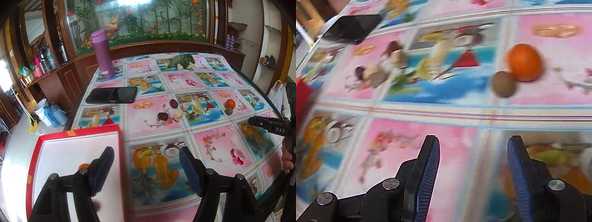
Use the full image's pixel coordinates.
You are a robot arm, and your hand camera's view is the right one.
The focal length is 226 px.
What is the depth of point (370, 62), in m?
0.31
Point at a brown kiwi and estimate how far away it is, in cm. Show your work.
Position in the image: (503, 84)
Endpoints: (494, 73), (512, 95)
Size in the image = √((512 − 494)² + (95 − 73)²) = 28 px
Real size ≈ 2.5 cm
Depth = focal length × real size ÷ size in the image = 226 × 2.5 ÷ 28 = 20.2 cm
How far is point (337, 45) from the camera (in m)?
0.40
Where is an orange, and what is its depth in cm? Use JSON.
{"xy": [523, 62], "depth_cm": 18.4}
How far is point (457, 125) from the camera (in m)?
0.20
